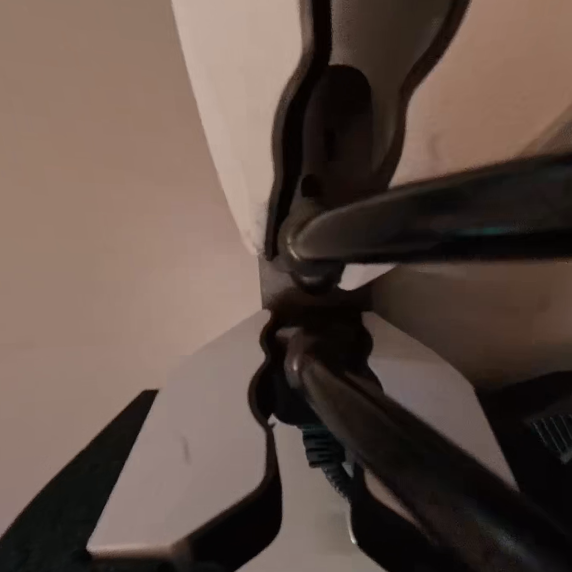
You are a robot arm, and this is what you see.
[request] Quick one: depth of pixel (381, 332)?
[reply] It's about 111 mm away.
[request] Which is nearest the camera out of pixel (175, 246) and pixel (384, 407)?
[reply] Pixel (384, 407) is nearer the lens.
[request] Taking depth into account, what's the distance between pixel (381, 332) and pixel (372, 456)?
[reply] That's roughly 52 mm.
